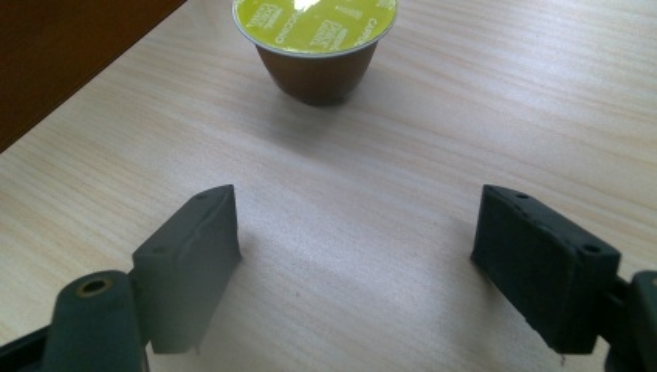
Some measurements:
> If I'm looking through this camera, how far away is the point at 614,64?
0.145 m.
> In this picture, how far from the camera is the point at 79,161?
0.123 m.
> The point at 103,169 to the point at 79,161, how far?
0.010 m.
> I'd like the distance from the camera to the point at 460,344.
0.093 m.
